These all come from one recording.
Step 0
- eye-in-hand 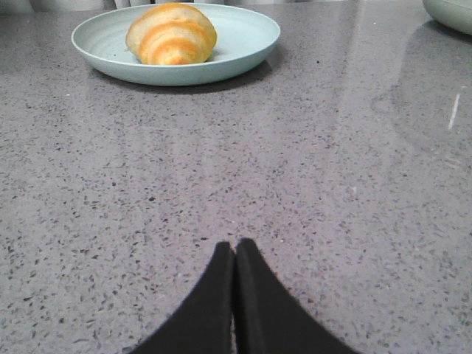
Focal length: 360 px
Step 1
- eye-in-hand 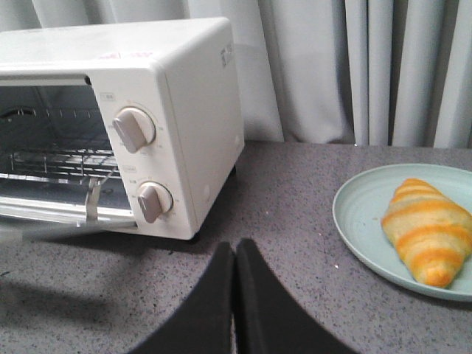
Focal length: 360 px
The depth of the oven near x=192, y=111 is 350 mm.
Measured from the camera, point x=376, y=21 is 472 mm away.
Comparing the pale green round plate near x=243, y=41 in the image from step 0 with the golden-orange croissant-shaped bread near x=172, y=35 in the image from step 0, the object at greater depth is the pale green round plate.
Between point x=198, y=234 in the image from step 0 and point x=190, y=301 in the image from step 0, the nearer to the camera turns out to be point x=190, y=301 in the image from step 0.
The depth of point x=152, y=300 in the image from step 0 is 156 mm.
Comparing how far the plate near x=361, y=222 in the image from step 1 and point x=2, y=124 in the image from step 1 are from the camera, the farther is point x=2, y=124 in the image from step 1.
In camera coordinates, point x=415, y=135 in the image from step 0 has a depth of 263 mm.
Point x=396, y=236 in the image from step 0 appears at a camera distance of 186 mm.
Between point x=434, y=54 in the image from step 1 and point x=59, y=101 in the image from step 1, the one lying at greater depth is point x=59, y=101 in the image from step 1.
